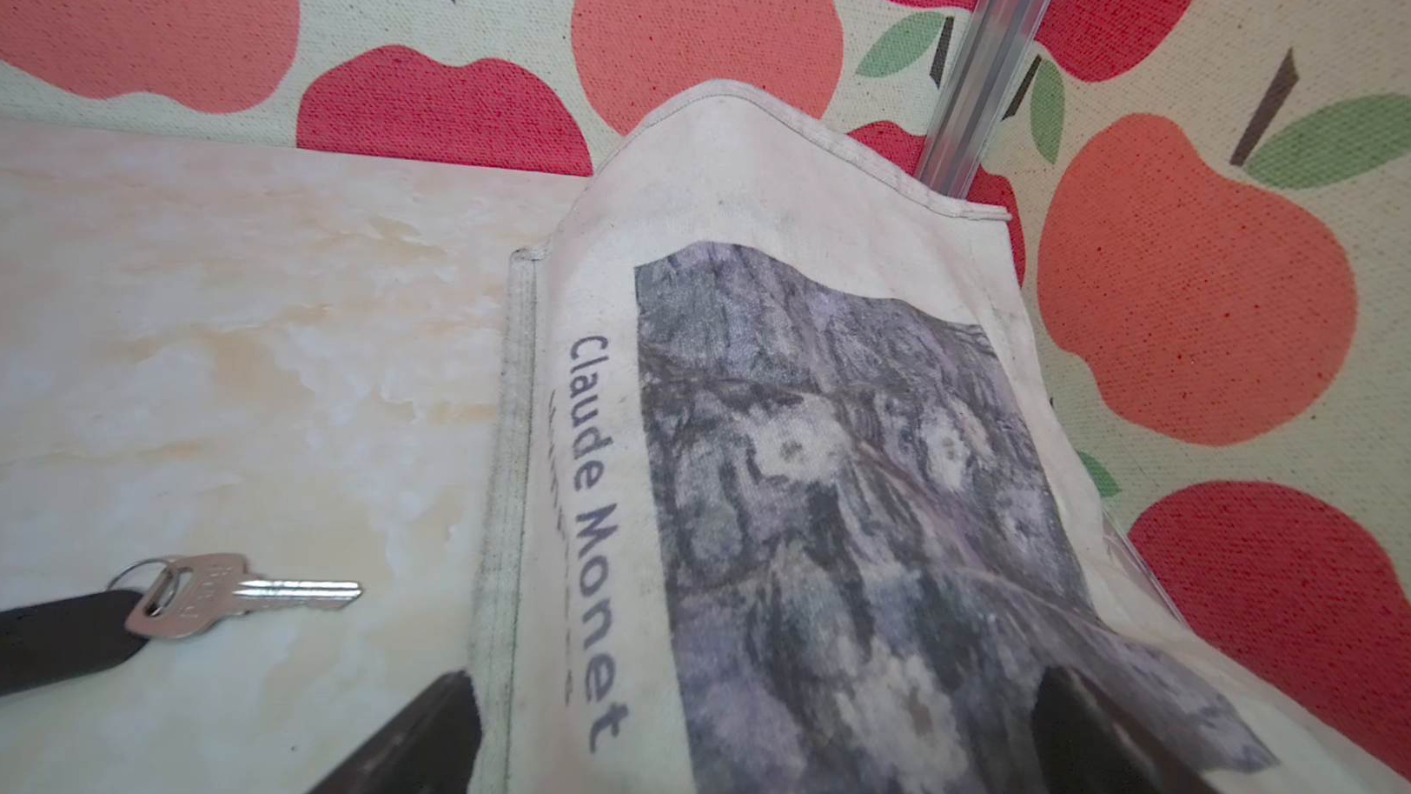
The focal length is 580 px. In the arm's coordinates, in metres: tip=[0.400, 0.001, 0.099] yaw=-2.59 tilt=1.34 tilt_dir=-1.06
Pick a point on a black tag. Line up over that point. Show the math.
Black tag: pixel (65, 647)
Going straight down, the gripper lands at: (735, 733)
Error right in the picture ≈ -0.163 m
Error up in the picture ≈ 0.033 m
Picture right, in the arm's axes = (cos(yaw), sin(yaw)) = (cos(-2.59), sin(-2.59)) = (-0.852, -0.524)
Picture up, in the arm's axes = (-sin(yaw), cos(yaw)) = (0.524, -0.852)
Move = error right × picture right + error up × picture up = -0.163 × (-0.852, -0.524) + 0.033 × (0.524, -0.852) = (0.156, 0.057) m
Goal = tip + move = (0.400, 0.001) + (0.156, 0.057) = (0.556, 0.058) m
Length of the move = √(0.156² + 0.057²) = 0.166 m
Already lined up (within 0.02 m)? 0.166 ≥ 0.02, so no
